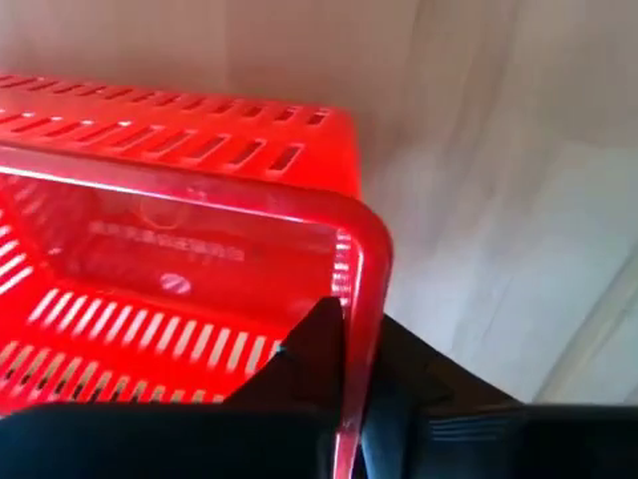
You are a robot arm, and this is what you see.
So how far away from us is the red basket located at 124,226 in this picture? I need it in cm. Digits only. 14.8
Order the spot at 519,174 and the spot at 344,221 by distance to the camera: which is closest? spot at 344,221
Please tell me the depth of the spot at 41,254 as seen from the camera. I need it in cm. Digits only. 16.0
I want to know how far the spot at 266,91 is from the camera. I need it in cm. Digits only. 12.1
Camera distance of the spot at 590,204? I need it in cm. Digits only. 12.5
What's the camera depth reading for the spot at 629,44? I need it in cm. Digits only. 10.0
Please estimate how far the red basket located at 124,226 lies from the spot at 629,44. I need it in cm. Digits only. 15.3
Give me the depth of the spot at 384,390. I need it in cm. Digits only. 7.2
